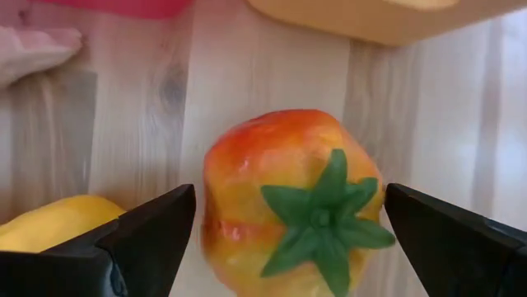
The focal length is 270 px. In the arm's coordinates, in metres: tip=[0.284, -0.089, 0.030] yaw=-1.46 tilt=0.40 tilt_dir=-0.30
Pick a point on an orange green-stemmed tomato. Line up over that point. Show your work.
Orange green-stemmed tomato: at (287, 198)
Where the gripper would land: (290, 197)
Error right in the picture ≈ -0.007 m
Error up in the picture ≈ 0.004 m
Picture right, in the arm's axes = (cos(yaw), sin(yaw)) = (cos(-1.46), sin(-1.46)) = (0.111, -0.994)
Picture up, in the arm's axes = (-sin(yaw), cos(yaw)) = (0.994, 0.111)
Move = error right * picture right + error up * picture up = -0.007 * (0.111, -0.994) + 0.004 * (0.994, 0.111) = (0.003, 0.007) m
Target = tip + move = (0.284, -0.089) + (0.003, 0.007) = (0.287, -0.082) m
Distance to move = sqrt(0.003^2 + 0.007^2) = 0.008 m
Lined up already (within 0.02 m)? 0.008 < 0.02, so yes
